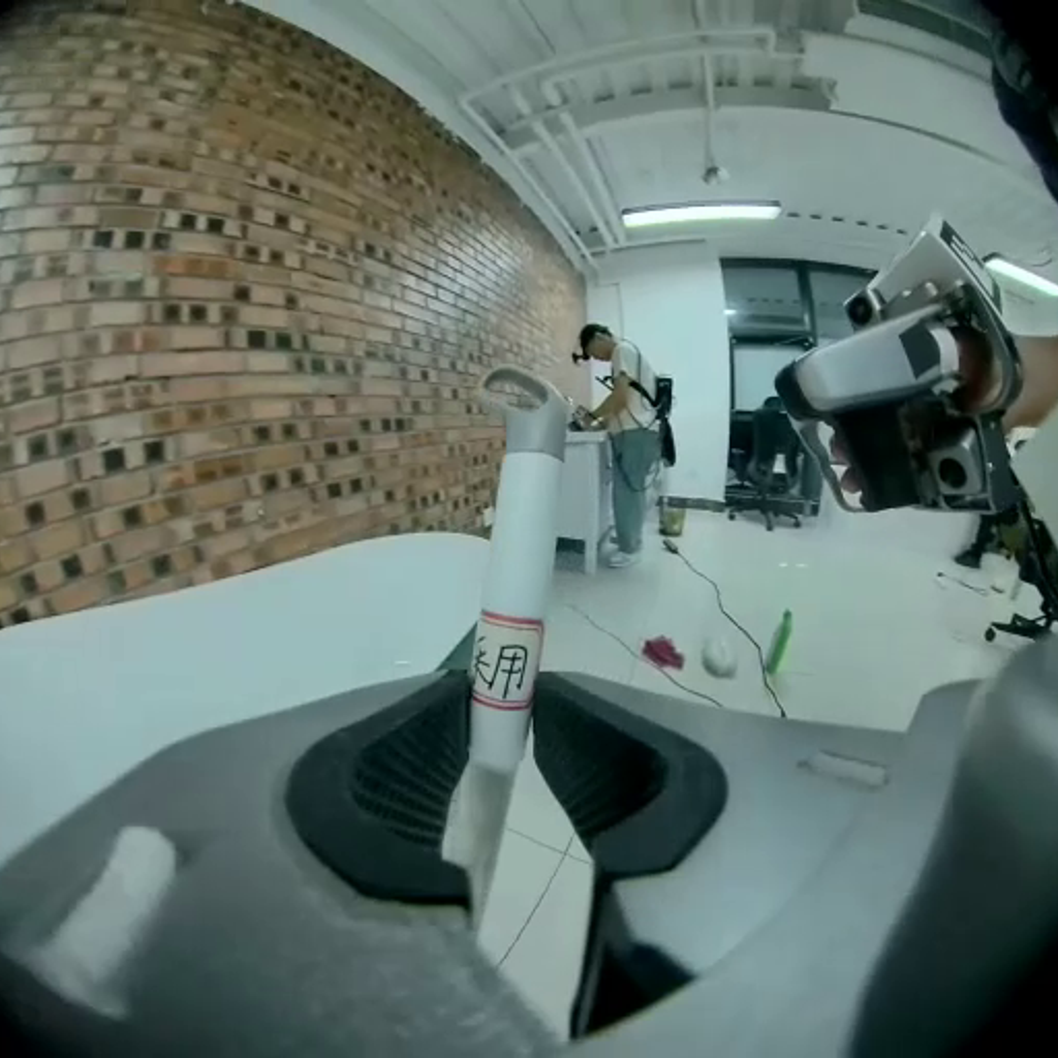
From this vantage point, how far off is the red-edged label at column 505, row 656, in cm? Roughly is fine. Maybe 10 cm.
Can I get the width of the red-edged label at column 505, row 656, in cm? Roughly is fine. The red-edged label at column 505, row 656: about 2 cm.
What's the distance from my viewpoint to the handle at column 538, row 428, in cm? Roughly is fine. About 10 cm.
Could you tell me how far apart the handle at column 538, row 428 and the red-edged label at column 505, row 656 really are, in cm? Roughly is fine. About 8 cm, straight-line.
